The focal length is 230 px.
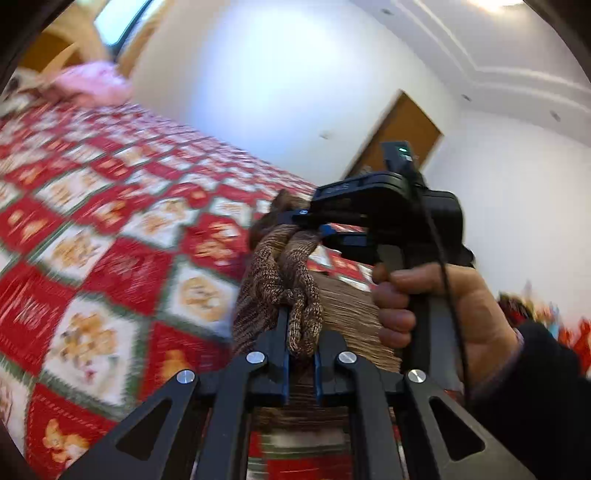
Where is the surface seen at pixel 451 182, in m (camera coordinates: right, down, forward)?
(1.733, -0.810, 2.038)

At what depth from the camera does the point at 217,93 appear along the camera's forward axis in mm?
1542

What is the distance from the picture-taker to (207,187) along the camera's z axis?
1.460 feet

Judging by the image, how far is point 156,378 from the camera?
11.7 centimetres

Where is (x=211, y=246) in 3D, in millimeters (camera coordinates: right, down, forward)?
(-113, -11, 289)

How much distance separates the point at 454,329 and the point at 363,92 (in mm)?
2360

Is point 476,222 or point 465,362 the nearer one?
point 465,362

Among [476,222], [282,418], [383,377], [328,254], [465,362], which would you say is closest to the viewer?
[383,377]

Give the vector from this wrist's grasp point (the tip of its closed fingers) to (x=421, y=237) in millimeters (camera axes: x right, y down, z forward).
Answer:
(94, -48, 23)

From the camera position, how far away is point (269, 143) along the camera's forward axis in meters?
1.900

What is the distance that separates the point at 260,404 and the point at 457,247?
0.521ft

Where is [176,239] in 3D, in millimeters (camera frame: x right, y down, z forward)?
(-150, -19, 257)

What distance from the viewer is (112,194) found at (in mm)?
240

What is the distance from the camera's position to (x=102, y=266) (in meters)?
0.157

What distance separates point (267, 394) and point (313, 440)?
0.394 ft

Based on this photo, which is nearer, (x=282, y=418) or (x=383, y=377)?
(x=383, y=377)

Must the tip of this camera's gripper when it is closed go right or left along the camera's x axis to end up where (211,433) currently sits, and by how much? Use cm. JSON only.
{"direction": "left", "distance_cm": 2.3}

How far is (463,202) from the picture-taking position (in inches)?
72.97

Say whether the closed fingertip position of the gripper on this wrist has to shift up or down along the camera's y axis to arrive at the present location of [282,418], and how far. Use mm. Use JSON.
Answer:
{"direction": "down", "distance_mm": 81}

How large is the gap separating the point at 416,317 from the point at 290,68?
2.208 metres

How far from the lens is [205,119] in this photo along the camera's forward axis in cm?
164.6

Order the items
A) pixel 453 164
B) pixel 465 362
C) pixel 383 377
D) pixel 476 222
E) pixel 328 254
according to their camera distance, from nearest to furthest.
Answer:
pixel 383 377
pixel 465 362
pixel 328 254
pixel 476 222
pixel 453 164

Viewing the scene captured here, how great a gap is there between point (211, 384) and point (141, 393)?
3.42 inches

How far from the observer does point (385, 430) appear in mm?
45

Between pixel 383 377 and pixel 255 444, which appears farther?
pixel 255 444

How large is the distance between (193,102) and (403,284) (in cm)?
216.5

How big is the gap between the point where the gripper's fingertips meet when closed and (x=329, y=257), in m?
0.287
